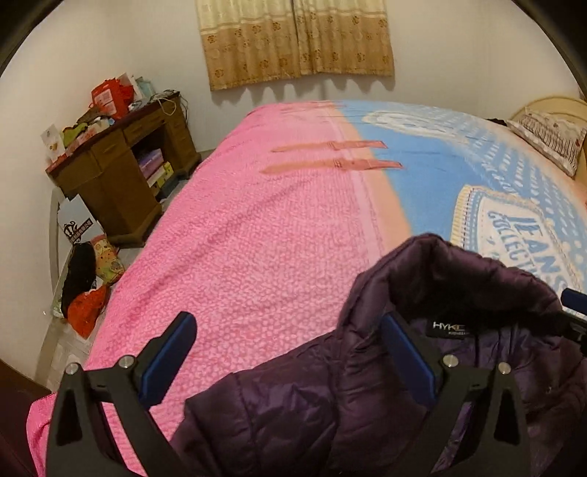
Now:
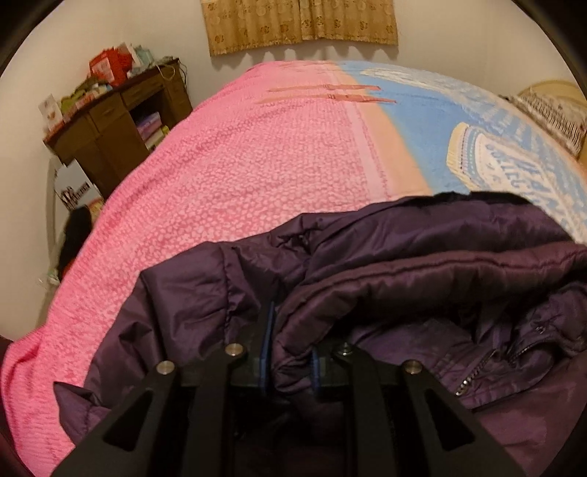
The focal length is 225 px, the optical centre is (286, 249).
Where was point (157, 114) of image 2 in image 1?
[158, 150]
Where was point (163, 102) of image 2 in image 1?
[165, 138]
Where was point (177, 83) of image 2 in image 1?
[178, 118]
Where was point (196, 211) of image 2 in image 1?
[218, 325]
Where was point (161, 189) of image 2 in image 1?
[177, 286]
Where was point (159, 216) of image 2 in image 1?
hidden
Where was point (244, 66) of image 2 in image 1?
[245, 103]
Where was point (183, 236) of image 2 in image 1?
[210, 349]
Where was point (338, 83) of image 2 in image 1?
[342, 139]
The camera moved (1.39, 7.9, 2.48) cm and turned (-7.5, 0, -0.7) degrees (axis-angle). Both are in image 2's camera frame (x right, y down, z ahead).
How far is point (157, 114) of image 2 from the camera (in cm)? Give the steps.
Same point in image 1: (158, 150)
Lens distortion: too large to triangulate
Estimated depth ≈ 125.2 cm
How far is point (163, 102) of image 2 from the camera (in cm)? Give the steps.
Same point in image 1: (165, 138)
Lens distortion: too large to triangulate
Estimated depth ≈ 127.1 cm
